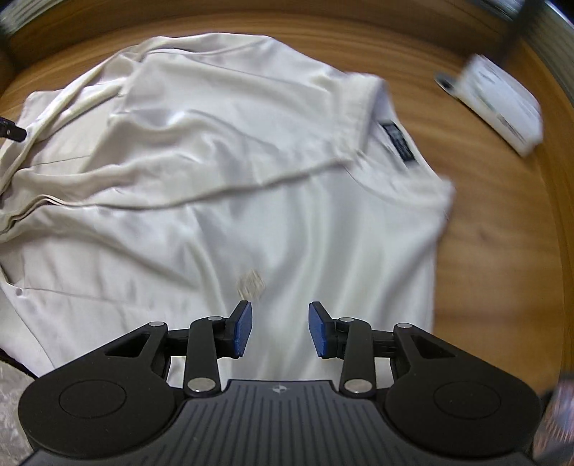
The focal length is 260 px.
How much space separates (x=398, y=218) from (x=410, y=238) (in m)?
0.022

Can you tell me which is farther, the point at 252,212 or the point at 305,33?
the point at 305,33

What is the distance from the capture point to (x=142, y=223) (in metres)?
0.216

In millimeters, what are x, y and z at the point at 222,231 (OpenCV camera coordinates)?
(-48, -9, 220)

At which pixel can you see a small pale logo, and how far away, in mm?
[251,284], 210 mm

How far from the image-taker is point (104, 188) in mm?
226

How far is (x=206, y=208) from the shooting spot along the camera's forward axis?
8.77 inches

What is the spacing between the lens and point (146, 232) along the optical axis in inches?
8.47

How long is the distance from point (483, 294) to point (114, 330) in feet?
1.177

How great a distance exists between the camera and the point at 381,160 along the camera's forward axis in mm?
246

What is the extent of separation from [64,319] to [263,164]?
0.249m

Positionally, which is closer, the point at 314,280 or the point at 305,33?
the point at 314,280

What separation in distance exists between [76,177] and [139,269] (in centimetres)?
14.4

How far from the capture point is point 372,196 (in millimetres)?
234

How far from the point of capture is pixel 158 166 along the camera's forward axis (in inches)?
9.22

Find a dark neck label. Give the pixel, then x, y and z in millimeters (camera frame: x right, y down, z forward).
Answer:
(400, 142), at (131, -108, 254)

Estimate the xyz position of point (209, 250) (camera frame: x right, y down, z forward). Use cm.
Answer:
(-5.9, 0.7, 21.5)

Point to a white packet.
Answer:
[499,108]

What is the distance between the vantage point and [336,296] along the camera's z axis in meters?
0.208
